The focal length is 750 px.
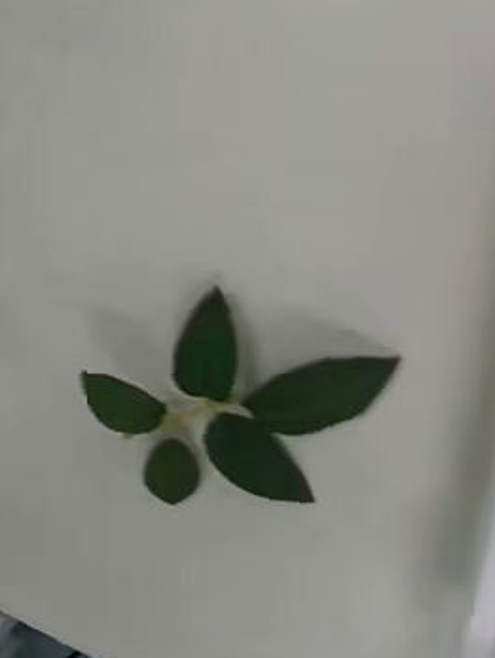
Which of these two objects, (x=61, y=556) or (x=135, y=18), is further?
(x=61, y=556)

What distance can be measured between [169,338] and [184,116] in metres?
0.109

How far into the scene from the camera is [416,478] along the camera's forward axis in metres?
0.338

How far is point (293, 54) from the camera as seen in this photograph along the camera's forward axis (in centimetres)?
30.0

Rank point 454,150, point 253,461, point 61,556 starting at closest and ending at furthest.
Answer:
1. point 454,150
2. point 253,461
3. point 61,556

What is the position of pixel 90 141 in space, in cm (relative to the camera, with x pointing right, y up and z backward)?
(-7.6, 9.1, -35.6)

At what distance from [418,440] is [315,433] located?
0.159 feet

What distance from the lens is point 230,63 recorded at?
313 mm

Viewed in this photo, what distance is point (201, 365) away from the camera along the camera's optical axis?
1.168 feet

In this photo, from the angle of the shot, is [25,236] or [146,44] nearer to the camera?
[146,44]

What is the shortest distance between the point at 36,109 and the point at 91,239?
0.070 m

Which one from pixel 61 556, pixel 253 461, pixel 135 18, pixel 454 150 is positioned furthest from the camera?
pixel 61 556

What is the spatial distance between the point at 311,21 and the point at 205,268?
0.399ft

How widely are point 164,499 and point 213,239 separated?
0.145m

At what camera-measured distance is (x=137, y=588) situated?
1.433 ft

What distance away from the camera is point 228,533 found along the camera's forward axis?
1.299 feet

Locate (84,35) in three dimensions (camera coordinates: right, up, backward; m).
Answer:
(-0.076, 0.137, -0.339)

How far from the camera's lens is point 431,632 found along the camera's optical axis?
1.185 ft

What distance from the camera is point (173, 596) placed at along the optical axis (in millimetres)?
427

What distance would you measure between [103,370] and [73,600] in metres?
0.156

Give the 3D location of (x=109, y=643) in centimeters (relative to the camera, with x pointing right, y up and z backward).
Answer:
(-8.1, -18.4, -46.1)

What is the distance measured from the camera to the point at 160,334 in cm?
37.4
